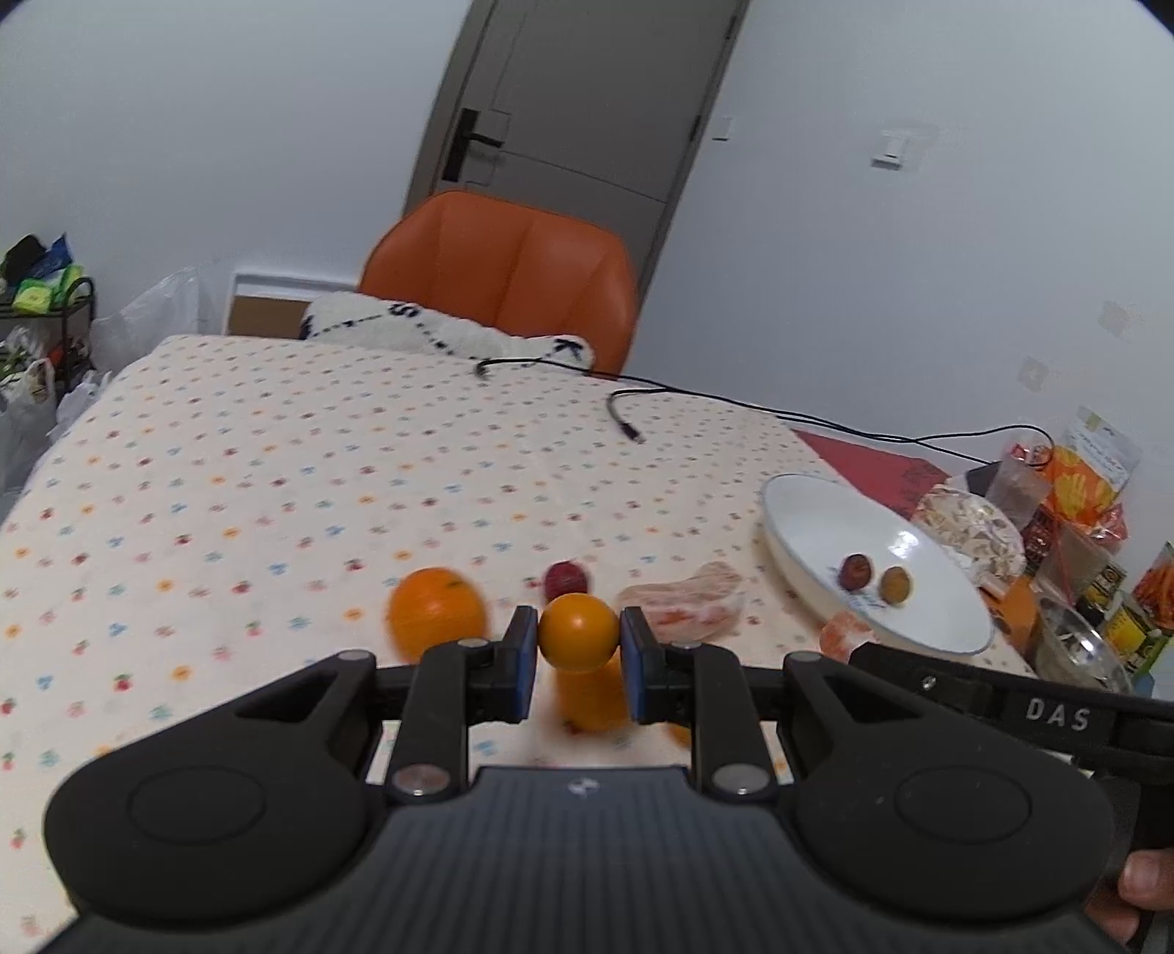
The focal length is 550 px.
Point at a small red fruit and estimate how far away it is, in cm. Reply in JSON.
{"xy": [566, 578], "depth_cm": 25.8}
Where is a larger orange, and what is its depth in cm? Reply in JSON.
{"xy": [437, 611], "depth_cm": 19.4}
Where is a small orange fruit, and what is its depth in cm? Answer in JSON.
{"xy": [578, 633], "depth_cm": 14.5}
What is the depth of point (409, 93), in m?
1.23
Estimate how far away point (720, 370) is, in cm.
151.0
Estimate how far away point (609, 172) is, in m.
1.58
